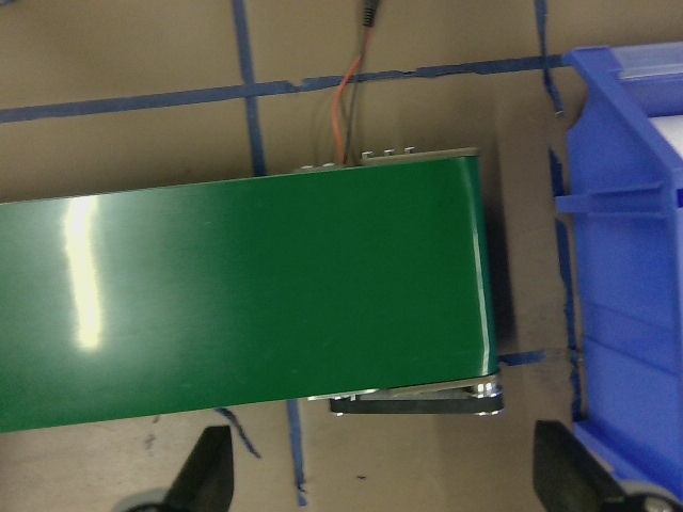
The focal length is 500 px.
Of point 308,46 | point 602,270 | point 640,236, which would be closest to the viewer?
point 640,236

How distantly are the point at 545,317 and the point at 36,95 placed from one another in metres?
0.44

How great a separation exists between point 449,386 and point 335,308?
0.306ft

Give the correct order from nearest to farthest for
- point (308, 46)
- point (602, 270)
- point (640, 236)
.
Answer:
point (640, 236) < point (602, 270) < point (308, 46)

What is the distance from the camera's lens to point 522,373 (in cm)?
41.6

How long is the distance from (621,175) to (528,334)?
0.15 meters

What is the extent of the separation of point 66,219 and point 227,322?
0.402 ft

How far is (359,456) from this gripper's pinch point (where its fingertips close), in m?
0.28

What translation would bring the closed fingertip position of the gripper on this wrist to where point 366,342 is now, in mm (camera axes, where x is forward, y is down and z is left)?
(175, 1, -4)

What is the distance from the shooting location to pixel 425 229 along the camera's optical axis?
1.089 feet

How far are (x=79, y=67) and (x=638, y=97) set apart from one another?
0.41m

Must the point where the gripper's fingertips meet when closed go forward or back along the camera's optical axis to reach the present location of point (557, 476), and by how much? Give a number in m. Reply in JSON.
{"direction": "back", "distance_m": 0.032}

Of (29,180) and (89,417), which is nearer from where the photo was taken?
(89,417)

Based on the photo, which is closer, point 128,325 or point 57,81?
point 128,325

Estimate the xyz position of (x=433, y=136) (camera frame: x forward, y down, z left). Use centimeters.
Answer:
(39.7, -9.6, -7.2)

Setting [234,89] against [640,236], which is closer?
[640,236]

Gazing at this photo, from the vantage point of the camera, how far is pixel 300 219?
1.071 feet

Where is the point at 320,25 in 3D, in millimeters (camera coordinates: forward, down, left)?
(386, -180, 18)

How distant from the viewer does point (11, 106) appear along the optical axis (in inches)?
14.88

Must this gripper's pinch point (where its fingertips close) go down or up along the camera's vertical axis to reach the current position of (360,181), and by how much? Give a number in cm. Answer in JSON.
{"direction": "up", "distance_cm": 10.6}

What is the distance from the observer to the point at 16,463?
1.307 feet

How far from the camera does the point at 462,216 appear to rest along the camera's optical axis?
33.2cm

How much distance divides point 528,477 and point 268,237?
305 millimetres

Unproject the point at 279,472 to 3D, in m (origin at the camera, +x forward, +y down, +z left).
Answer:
(0.411, 0.179, 0.054)

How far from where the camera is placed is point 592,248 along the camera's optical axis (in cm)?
37.4

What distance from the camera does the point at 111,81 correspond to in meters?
0.38

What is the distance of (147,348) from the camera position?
32.7cm
